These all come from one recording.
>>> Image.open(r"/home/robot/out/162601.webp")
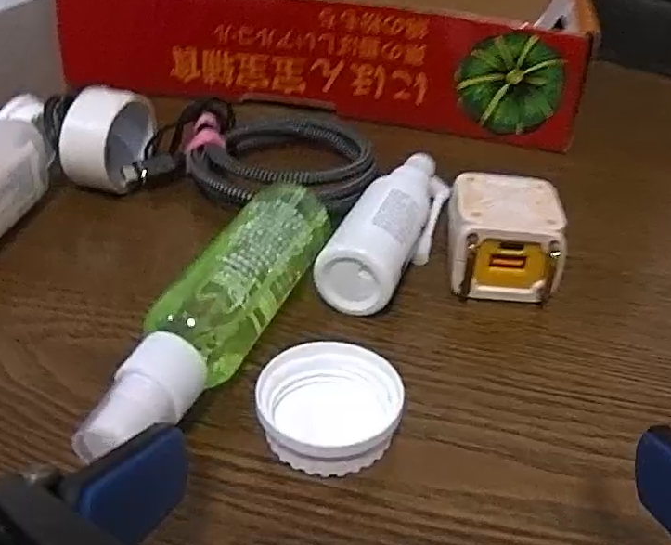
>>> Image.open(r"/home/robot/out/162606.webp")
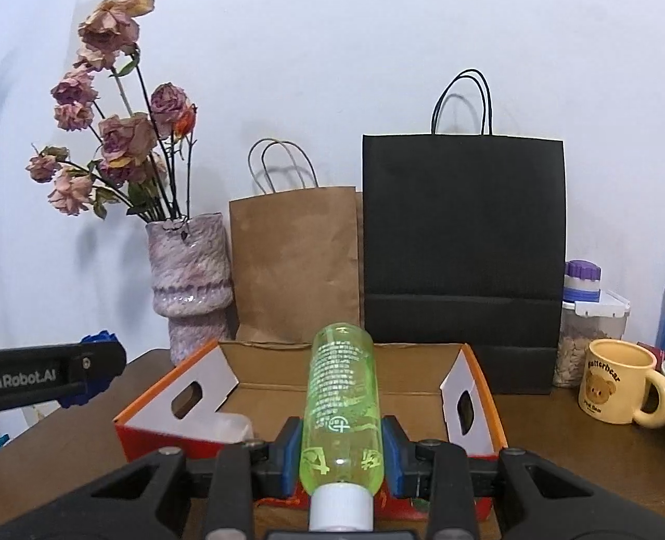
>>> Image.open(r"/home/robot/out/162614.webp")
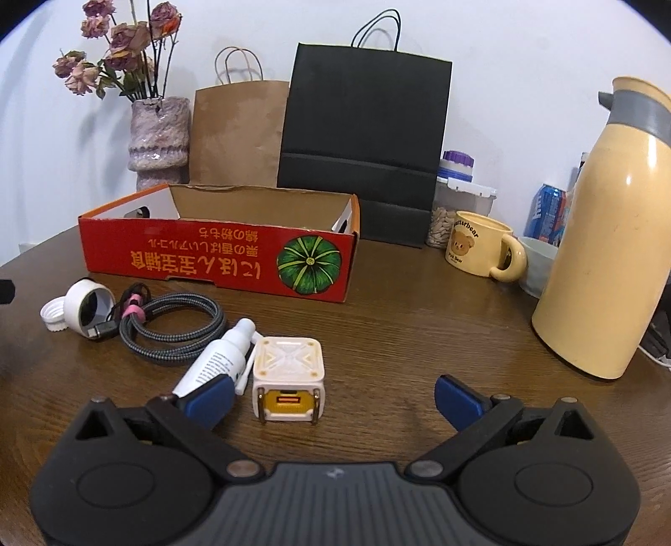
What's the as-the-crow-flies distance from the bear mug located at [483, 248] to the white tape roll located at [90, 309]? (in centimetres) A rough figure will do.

Around 48 cm.

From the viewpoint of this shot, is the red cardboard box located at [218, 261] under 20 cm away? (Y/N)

N.

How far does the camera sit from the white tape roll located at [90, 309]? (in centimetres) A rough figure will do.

Around 21 cm.

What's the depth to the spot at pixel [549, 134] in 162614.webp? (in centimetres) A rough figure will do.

Around 47 cm.

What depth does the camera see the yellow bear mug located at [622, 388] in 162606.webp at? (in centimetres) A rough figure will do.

Around 34 cm.

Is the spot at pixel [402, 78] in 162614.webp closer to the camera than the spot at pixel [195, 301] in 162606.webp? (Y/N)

Y.

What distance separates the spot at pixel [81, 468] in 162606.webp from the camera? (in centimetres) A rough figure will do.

Around 32 cm.

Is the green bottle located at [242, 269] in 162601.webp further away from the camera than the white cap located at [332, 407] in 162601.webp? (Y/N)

Y.

